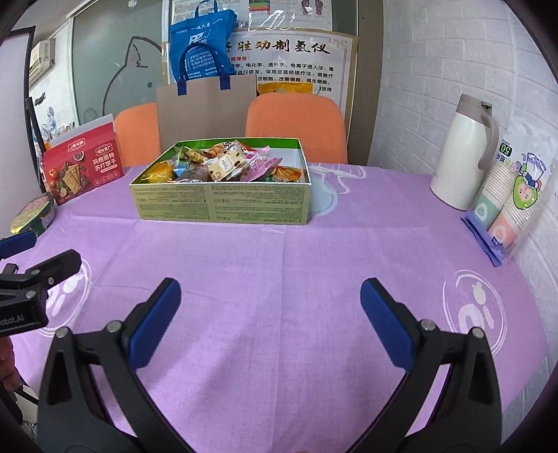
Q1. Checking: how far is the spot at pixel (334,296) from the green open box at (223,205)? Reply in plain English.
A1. Somewhere around 18.8 cm.

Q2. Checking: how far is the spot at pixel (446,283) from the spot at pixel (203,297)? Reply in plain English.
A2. Somewhere around 31.8 cm.

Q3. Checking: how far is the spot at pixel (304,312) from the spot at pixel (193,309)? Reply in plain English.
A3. Somewhere around 11.6 cm.

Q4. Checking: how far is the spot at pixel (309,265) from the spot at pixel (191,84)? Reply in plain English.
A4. Somewhere around 80.3 cm.

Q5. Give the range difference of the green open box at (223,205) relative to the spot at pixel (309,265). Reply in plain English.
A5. That's about 4.4 cm.

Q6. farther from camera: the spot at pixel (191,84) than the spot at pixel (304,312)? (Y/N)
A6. Y

